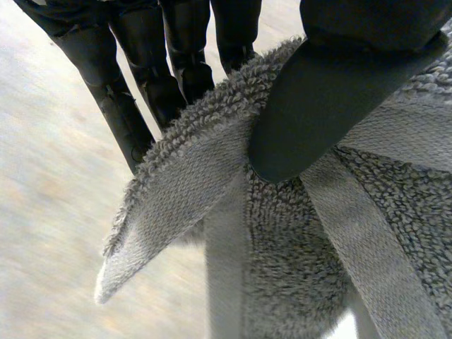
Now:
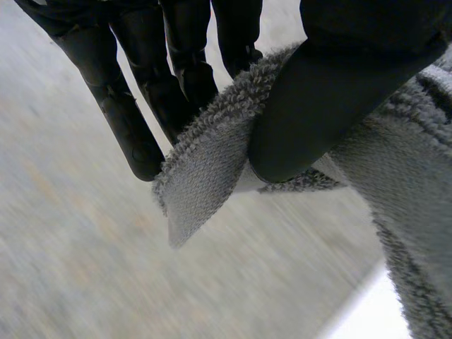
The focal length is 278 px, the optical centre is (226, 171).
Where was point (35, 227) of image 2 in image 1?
out of view
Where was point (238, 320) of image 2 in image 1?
[152, 292]
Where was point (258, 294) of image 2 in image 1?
[176, 266]
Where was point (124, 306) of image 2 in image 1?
[22, 277]
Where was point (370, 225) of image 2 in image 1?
hidden
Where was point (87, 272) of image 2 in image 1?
out of view
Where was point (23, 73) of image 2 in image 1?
out of view
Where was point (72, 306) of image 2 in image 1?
out of view
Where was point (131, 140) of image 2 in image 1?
on the gripper
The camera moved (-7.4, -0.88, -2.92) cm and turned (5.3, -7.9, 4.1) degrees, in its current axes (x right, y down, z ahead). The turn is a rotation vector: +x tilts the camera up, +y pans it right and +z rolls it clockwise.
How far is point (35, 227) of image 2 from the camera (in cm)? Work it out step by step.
Match in image 1: out of view, so can't triangulate
Depth ≈ 53.8 cm
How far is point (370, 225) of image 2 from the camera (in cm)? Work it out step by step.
Match in image 1: hidden, so can't triangulate
Depth ≈ 61.4 cm
